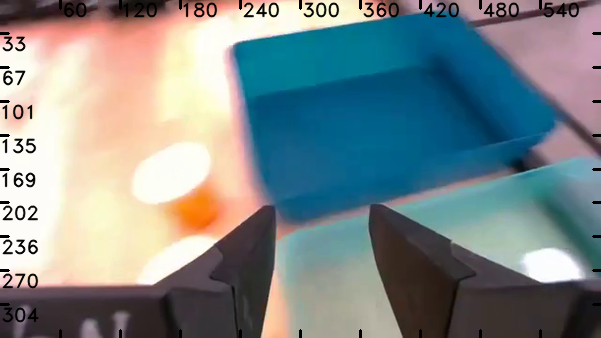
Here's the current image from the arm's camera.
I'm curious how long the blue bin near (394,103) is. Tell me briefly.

Maybe 24.5 cm.

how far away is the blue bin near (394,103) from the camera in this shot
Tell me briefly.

I'd say 30.9 cm.

